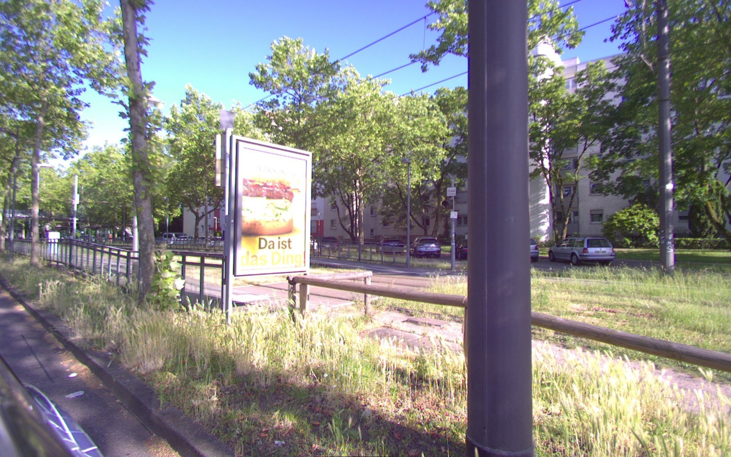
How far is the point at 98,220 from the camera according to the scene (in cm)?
7949

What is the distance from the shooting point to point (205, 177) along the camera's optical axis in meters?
35.8

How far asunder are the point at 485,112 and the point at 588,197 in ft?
140

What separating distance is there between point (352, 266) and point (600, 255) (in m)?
12.5

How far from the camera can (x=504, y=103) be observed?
6.39 ft

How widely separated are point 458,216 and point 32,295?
42.9m

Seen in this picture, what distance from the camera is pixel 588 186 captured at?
38.3 metres

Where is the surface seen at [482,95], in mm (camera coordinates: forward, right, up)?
(2048, 663, 691)

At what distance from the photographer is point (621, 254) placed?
84.2ft

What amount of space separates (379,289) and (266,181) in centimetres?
503

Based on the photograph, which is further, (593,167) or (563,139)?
(593,167)

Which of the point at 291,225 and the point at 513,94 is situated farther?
the point at 291,225

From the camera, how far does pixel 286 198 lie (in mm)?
6029

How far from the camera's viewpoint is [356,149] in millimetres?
26737

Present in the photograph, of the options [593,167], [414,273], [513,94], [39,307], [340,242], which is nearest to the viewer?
[513,94]

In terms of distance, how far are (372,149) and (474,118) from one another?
80.8ft

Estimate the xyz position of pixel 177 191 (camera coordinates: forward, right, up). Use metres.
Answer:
(46.15, -22.11, 4.24)

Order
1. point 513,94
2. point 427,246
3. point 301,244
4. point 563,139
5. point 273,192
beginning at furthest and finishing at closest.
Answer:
point 563,139
point 427,246
point 301,244
point 273,192
point 513,94

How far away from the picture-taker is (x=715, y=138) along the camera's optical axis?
748 inches

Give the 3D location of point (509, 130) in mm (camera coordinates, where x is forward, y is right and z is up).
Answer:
(1939, 765, 480)

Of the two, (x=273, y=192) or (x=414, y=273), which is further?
(x=414, y=273)

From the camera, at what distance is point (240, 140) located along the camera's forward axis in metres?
5.49

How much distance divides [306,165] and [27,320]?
555cm
